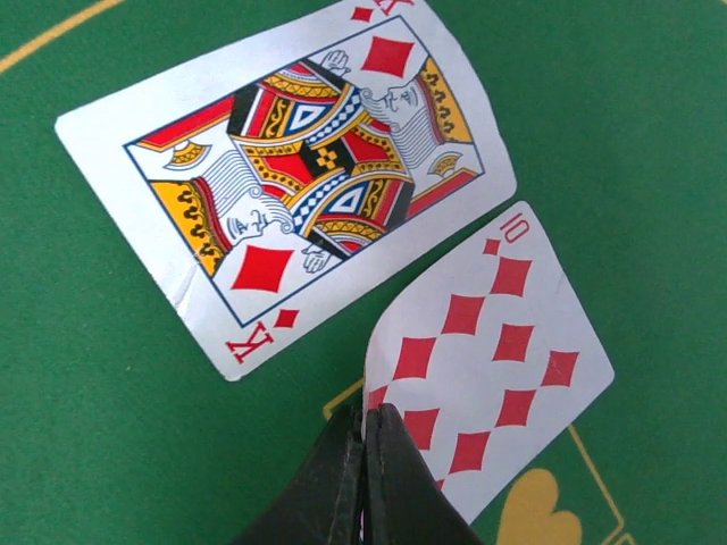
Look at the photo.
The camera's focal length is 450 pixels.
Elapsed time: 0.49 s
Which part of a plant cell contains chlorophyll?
Chlorophyll is found in the chloroplasts.
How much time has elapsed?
The elapsed time is 0.49 s.
Give me the depth of the king at 301,170.
Depth: 3.7 inches.
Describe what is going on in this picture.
Two playing cards, the king of diamonds and the ten of diamonds, are on a green surface with yellow markings. A dark gripper at the bottom of the view is at the ten, which is bent upward along one side. The king lies beside it and looks slightly creased.
What is the depth value of the point at 654,419?
Maybe 5.4 inches.
Based on this photo, what's the distance between the point at 101,345 and the king at 301,170?
Straight line: 2.1 inches.
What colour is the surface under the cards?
The surface is green.
Work out how far the point at 443,316 is from the camera's viewpoint.
About 4.2 inches.
